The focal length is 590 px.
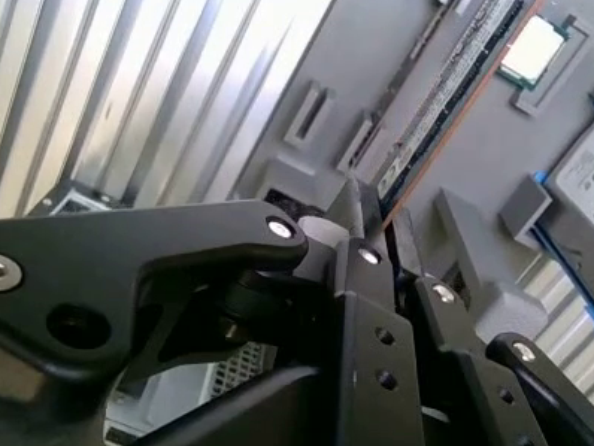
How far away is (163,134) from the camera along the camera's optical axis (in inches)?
14.98

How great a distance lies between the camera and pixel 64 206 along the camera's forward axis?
373mm

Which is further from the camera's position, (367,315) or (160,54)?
(160,54)

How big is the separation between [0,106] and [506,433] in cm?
38.0

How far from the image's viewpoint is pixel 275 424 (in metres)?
0.075

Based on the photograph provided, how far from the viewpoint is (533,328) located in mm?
265

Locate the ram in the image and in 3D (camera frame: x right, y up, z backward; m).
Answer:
(457,69), at (0.039, 0.038, -0.143)

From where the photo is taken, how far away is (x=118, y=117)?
14.85 inches

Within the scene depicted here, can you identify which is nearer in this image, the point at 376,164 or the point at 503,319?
the point at 503,319

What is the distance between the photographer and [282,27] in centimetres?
34.7

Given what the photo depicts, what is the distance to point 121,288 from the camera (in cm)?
7.7

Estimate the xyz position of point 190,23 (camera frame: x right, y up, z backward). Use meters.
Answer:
(-0.061, 0.115, -0.349)

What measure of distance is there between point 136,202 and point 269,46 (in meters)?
0.137

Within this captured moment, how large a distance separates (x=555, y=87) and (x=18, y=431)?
1.129 feet

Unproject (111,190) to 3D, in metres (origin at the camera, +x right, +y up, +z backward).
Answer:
(-0.122, 0.021, -0.400)

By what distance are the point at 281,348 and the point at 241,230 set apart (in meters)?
0.024

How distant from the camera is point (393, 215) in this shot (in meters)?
0.142
